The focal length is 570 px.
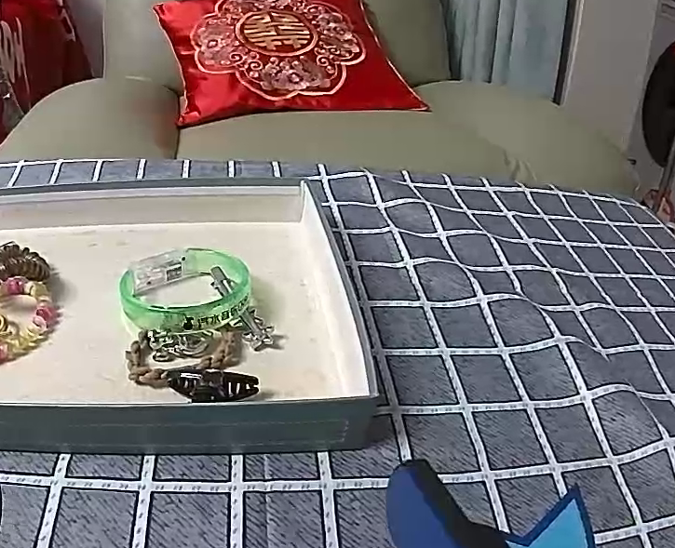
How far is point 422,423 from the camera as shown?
276 mm

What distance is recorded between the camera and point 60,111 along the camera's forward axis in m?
0.756

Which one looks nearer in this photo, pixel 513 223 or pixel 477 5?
pixel 513 223

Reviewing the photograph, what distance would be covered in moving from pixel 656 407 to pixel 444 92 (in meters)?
0.861

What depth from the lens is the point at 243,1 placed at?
1.007 meters

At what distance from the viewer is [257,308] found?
13.02 inches

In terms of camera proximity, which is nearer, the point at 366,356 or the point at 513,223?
the point at 366,356

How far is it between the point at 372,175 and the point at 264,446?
305 millimetres

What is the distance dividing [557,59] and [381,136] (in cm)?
60.8

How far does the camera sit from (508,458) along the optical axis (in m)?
0.265

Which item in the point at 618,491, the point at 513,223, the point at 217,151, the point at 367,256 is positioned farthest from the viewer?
the point at 217,151

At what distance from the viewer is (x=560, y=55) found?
1152 millimetres

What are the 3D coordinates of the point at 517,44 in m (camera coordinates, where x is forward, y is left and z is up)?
(1.150, -0.417, 0.497)

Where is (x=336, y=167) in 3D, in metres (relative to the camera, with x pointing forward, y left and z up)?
(0.498, -0.001, 0.093)

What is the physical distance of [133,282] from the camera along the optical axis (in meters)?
0.316

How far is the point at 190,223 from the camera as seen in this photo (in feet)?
1.317

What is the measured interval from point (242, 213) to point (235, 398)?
176 mm

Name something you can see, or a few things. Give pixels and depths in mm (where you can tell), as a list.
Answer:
- grey-blue checked cloth [532, 334]: 343 mm
- green bangle [189, 293]
- shallow grey-blue tray [75, 427]: 216 mm
- brown coil hair tie [15, 268]
- brown braided chain [179, 356]
- black hair clip [216, 386]: 257 mm
